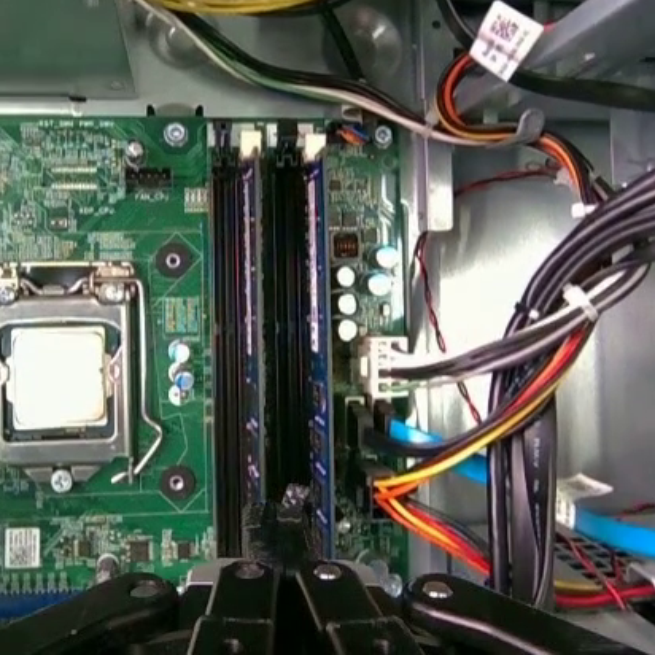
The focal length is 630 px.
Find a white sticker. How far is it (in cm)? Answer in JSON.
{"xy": [504, 38], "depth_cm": 15.5}
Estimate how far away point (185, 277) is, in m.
0.216
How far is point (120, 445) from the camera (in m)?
0.208
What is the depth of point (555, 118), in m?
0.240
